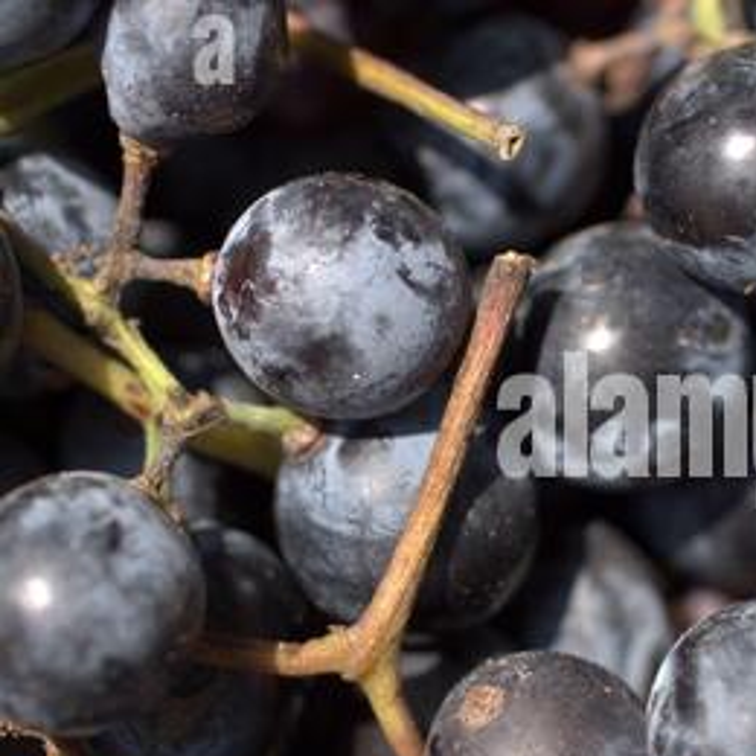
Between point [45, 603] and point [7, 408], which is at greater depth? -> Point [7, 408]
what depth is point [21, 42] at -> Roughly 6.3 in
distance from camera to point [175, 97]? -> Roughly 6.3 in
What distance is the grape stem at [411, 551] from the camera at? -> Roughly 6.3 in
